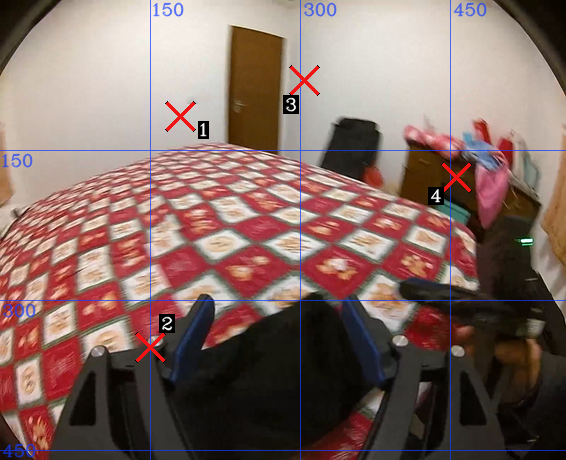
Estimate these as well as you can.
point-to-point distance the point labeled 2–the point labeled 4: 1.77 metres.
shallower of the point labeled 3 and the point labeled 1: The point labeled 1.
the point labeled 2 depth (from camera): 0.07 metres.
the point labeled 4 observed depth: 1.10 metres.
